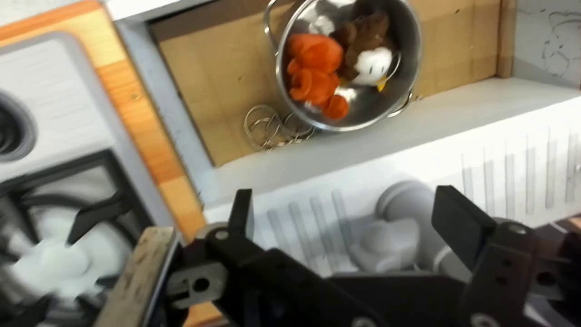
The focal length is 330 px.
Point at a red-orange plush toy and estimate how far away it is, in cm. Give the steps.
Pixel: (315, 51)
Edges: (312, 34), (319, 107)
Apparent size = √((319 - 312)² + (107 - 34)²) = 73 px
Real size ≈ 6.1 cm
Depth = focal length · real size / apparent size = 330 · 6.1 / 73 = 27.6 cm
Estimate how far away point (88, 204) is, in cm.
22.7
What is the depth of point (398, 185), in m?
0.270
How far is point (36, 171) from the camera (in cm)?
22.0
